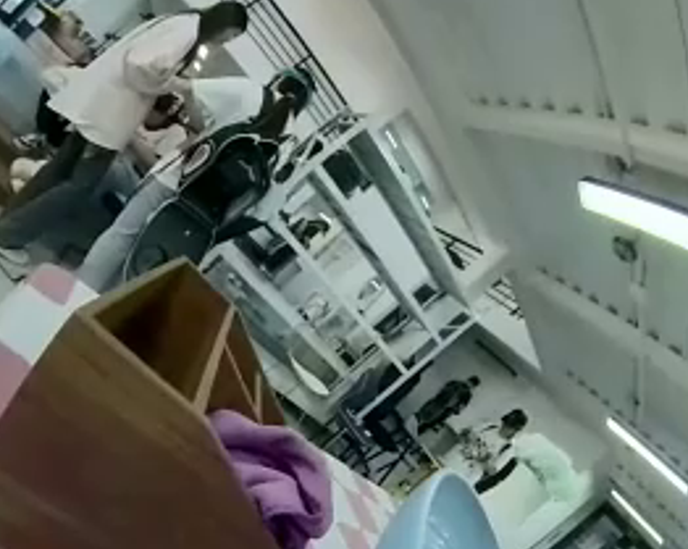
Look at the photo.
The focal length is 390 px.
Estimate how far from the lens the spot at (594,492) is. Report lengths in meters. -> 3.9
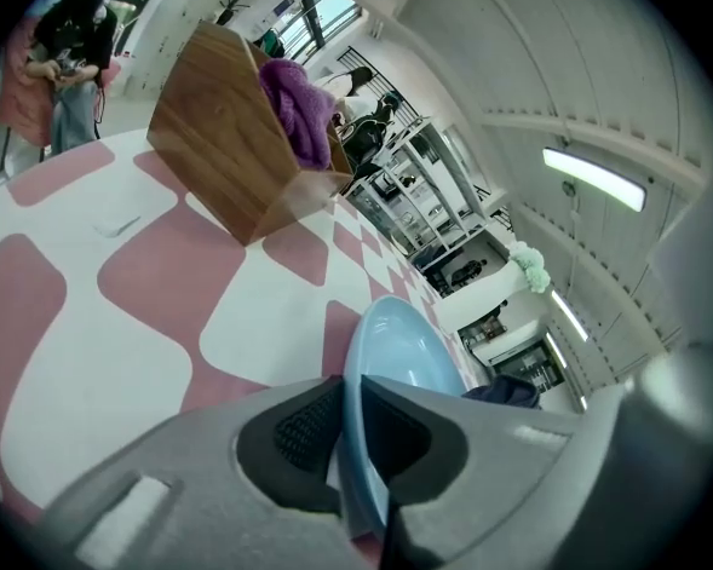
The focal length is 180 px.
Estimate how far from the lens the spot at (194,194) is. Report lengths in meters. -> 0.1
